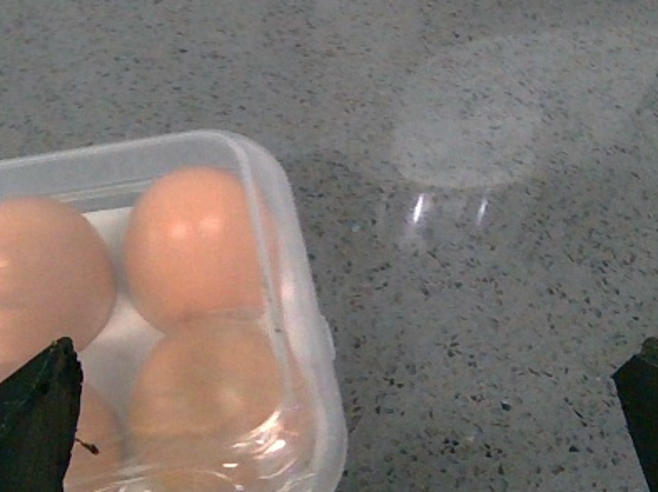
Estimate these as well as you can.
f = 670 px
1. Quick one: fingertip distance to the egg located at (x=27, y=271), in centimeters? Roughly is fine. Answer in JSON.
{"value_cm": 8}
